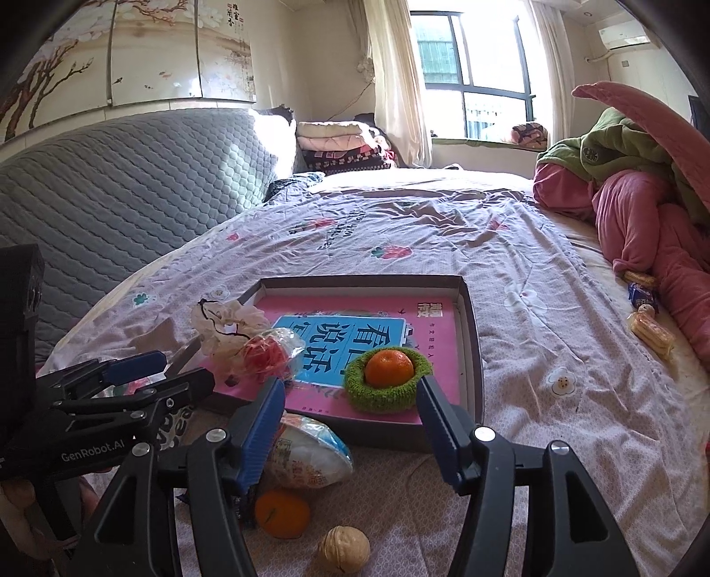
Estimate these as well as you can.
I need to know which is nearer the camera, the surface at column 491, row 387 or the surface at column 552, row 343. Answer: surface at column 491, row 387
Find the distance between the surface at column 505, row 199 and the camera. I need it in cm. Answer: 70.6
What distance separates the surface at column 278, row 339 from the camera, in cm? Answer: 23.6
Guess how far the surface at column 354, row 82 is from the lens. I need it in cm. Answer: 200.7
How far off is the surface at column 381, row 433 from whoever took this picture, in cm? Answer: 17.6
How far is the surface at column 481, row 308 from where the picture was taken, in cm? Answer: 31.9
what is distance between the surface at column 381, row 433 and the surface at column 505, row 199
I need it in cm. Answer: 82.3
